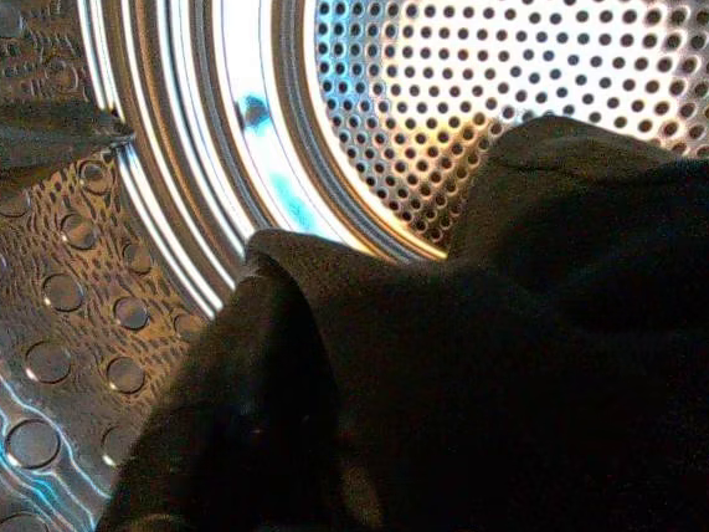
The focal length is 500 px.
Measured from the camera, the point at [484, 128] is 14.9 inches away.
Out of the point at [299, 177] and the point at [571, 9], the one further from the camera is the point at [299, 177].
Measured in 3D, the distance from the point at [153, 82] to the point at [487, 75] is 9.8 inches.
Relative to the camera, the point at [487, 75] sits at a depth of 14.6 inches.
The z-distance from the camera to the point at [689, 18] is 12.9 inches.
